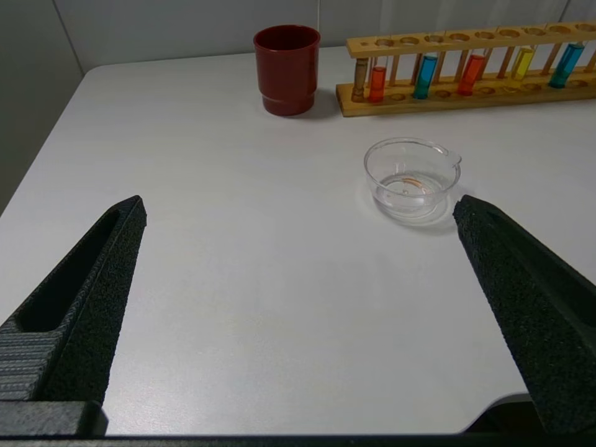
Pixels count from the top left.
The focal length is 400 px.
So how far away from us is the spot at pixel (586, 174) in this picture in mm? roughly 435 millimeters
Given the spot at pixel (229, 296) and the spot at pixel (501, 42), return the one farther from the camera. the spot at pixel (501, 42)
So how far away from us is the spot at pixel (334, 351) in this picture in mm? roughly 298 millimeters
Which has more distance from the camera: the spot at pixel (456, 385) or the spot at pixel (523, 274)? the spot at pixel (456, 385)
